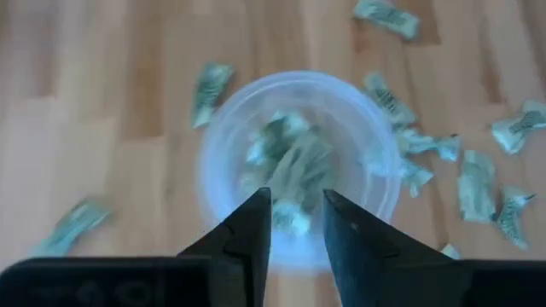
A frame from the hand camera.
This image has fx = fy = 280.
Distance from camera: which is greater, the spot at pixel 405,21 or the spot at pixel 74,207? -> The spot at pixel 405,21, I'd say.
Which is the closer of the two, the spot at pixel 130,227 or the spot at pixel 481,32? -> The spot at pixel 130,227 sits closer.
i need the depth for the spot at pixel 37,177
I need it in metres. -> Around 0.221 m.
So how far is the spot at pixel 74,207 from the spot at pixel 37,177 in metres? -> About 0.041 m apart.
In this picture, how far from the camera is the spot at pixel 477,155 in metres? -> Roughly 0.241 m.
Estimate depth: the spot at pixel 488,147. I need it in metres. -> Close to 0.245 m.
